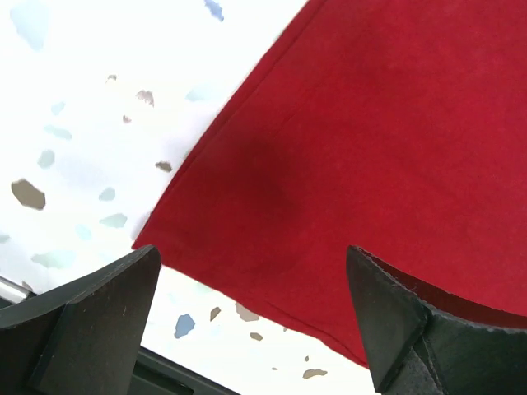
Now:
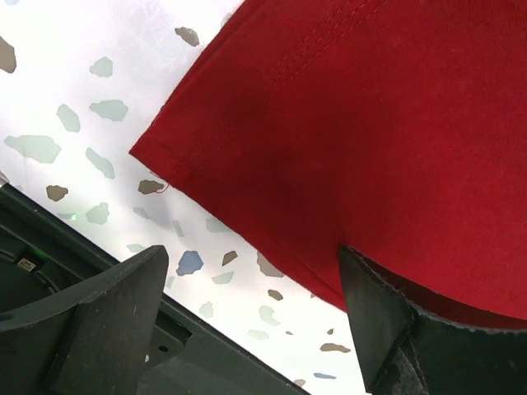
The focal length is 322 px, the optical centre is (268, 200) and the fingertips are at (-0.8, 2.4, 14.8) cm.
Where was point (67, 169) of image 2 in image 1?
[81, 267]
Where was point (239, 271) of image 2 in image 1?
[223, 322]
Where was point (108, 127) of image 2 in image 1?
[113, 232]
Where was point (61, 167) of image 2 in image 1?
[77, 267]
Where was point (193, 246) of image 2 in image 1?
[185, 310]
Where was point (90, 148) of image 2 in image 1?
[99, 250]
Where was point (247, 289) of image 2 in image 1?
[231, 336]
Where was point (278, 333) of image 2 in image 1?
[264, 370]
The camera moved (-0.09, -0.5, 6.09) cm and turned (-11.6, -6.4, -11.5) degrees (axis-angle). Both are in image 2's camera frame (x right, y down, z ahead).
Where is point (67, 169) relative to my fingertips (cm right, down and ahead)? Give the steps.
Match in image 1: (81, 267)
Lens distortion: small
Without the rotation = (81, 267) rotated by (11.6, 6.4, 11.5) degrees = (125, 167)
Parallax in x = 125 - 67 = 58 px
Pixels from centre = 125 - 268 = -143 px
Depth = (focal length × move right - pixels from centre × move ahead) / parallax = (322 × (-0.09) - (-143) × 6.09) / 58 = (-28.98 - (-870.87)) / 58 = 841.89 / 58 = 14.5 cm
Right of the camera = (x - centre x) × depth / focal length = (67 - 268) × 14.5 / 322 = -9.1 cm
Down from the camera = (y - centre y) × depth / focal length = (169 - 200) × 14.5 / 322 = -1.4 cm
Offset = (right, down, depth) - fingertips = (-9.1, -1.4, 14.5) - (-0.8, 2.4, 14.8) = (-8.3, -3.8, -0.3) cm
Between the fingers? no
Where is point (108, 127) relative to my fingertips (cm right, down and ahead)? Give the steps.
Match in image 1: (113, 232)
Lens distortion: small
Without the rotation = (113, 232) rotated by (11.6, 6.4, 11.5) degrees = (157, 140)
Parallax in x = 157 - 108 = 49 px
Pixels from centre = 157 - 268 = -111 px
Depth = (focal length × move right - pixels from centre × move ahead) / parallax = (322 × (-0.09) - (-111) × 6.09) / 49 = (-28.98 - (-675.99)) / 49 = 647.01 / 49 = 13.2 cm
Right of the camera = (x - centre x) × depth / focal length = (108 - 268) × 13.2 / 322 = -6.6 cm
Down from the camera = (y - centre y) × depth / focal length = (127 - 200) × 13.2 / 322 = -3.0 cm
Offset = (right, down, depth) - fingertips = (-6.6, -3.0, 13.2) - (-0.8, 2.4, 14.8) = (-5.8, -5.4, -1.6) cm
Between the fingers? no
